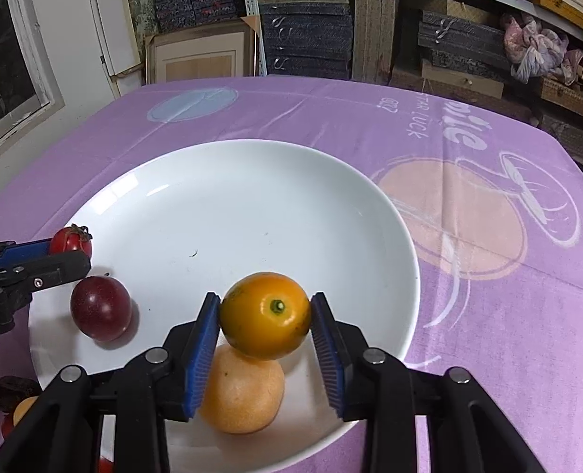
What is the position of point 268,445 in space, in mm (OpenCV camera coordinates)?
(-7, 90, 101)

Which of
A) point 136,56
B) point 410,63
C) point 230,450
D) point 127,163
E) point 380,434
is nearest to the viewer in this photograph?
point 380,434

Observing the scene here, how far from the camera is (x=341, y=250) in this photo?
19.7cm

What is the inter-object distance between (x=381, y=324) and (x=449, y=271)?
0.287ft

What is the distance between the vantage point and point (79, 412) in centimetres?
4.6

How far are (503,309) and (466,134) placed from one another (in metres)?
0.27

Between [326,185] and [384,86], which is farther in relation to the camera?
[384,86]

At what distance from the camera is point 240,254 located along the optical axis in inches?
8.00

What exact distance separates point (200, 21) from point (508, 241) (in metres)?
1.54

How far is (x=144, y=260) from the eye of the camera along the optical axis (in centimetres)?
20.0

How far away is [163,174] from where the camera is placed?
24.2 centimetres

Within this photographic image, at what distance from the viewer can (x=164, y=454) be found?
44 mm

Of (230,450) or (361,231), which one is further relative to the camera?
(361,231)

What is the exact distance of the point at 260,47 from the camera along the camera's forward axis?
3.492ft

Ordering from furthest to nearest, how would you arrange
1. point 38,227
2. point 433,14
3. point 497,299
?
point 433,14
point 38,227
point 497,299

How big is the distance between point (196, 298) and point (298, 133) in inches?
9.37

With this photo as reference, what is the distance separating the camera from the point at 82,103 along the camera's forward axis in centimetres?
100.9

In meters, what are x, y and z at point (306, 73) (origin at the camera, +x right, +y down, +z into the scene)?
(0.080, -0.717, 1.137)

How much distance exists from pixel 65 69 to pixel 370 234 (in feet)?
4.79

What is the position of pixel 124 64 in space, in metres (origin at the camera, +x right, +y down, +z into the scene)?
(-0.846, -0.897, 1.123)

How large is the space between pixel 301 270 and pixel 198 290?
6.9cm

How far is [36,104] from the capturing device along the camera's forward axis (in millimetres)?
838

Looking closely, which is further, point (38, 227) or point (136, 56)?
point (136, 56)
